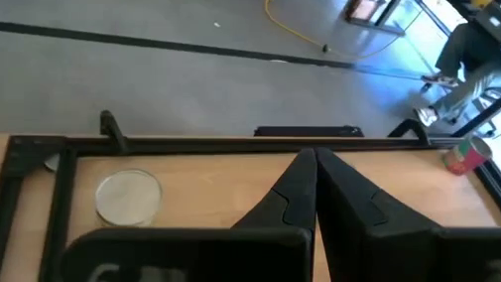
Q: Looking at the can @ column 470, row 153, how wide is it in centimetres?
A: Approx. 6.3cm
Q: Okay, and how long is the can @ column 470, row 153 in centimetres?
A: Approx. 10.2cm
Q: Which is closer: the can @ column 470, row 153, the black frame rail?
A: The black frame rail
